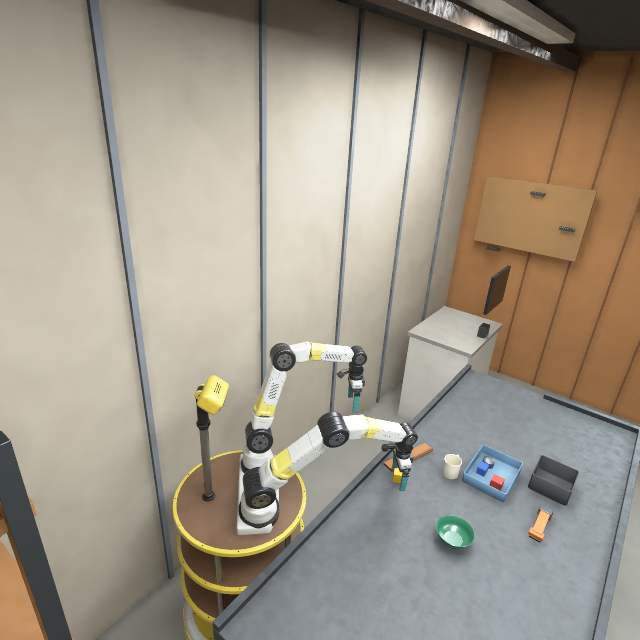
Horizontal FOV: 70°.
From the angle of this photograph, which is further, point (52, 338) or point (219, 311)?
point (219, 311)

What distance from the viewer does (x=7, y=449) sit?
2.504 ft

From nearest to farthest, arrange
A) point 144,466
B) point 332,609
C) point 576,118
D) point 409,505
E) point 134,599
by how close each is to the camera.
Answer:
point 332,609, point 409,505, point 144,466, point 134,599, point 576,118

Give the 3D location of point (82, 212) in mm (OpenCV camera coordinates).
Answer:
(-833, -377, 1596)

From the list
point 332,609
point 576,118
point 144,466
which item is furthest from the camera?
point 576,118

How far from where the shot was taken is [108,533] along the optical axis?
7.017 feet

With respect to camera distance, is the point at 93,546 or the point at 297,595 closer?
the point at 297,595

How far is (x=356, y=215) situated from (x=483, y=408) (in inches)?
56.80

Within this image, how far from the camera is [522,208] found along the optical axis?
405.5 cm

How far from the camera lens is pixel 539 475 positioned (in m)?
2.20

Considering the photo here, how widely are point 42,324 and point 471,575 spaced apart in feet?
5.96

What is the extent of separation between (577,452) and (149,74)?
261.2 cm

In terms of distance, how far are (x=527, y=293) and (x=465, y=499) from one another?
2.89 meters

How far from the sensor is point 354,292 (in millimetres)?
3285

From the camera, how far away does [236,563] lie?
77.35 inches

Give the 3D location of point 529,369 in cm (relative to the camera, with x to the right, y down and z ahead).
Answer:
(211.5, 50.0, 459.6)

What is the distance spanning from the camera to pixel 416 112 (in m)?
3.16

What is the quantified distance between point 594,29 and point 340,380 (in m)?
2.73

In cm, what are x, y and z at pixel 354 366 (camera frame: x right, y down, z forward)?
(15.7, 21.2, 207.7)

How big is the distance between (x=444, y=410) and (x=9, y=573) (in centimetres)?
211.4

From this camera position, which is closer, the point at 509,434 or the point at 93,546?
the point at 93,546

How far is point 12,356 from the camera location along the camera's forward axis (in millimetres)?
1557

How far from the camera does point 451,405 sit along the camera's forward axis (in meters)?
2.69
